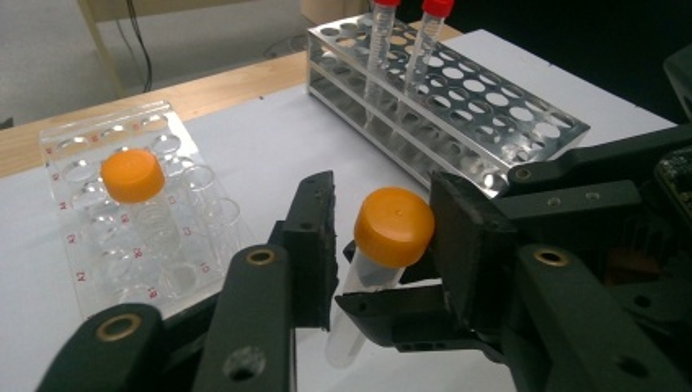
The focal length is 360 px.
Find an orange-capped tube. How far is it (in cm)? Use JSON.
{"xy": [395, 222], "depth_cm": 9.0}
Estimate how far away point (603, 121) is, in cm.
41.9
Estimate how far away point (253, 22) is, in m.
2.114
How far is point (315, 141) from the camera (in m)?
0.346
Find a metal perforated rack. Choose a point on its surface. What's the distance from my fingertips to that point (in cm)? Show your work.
Where the fingertips would meet: pixel (377, 202), depth: about 11.2 cm
Metal perforated rack: pixel (474, 126), depth: about 26.0 cm
Ahead = object depth - fingertip depth = 26.0 - 11.2 = 14.8 cm
Right of the fingertips: about 8.4 cm
Down from the fingertips: about -5.3 cm
Straight-line distance = sqrt(ahead^2 + right^2 + down^2) = sqrt(14.8^2 + 8.4^2 + (-5.3)^2) = 17.8 cm
